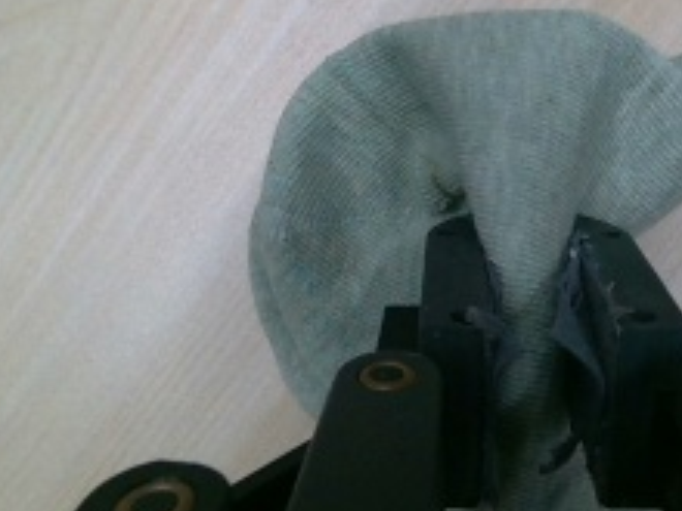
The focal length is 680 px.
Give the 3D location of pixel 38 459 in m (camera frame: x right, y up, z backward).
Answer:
(-0.070, -0.049, -0.176)

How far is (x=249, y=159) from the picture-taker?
16.4 centimetres

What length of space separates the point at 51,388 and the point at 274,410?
5.5 centimetres

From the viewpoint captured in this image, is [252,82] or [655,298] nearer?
[655,298]

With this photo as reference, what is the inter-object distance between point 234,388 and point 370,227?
0.066 metres

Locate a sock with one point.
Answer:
[491, 147]

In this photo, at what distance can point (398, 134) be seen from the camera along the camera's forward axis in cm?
11.2

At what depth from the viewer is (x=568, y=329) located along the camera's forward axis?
88 millimetres

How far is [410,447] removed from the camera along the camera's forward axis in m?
0.063

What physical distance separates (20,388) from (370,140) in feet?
0.376

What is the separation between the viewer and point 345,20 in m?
0.159

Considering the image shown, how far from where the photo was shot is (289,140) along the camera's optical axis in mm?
118

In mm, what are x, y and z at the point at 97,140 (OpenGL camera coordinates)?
(-57, 28, -174)

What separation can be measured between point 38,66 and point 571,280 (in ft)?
0.475

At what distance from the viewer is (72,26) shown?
0.176 metres

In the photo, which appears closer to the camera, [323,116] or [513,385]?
[513,385]

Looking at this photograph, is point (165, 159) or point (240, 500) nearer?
point (240, 500)

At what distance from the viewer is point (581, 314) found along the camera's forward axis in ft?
0.293
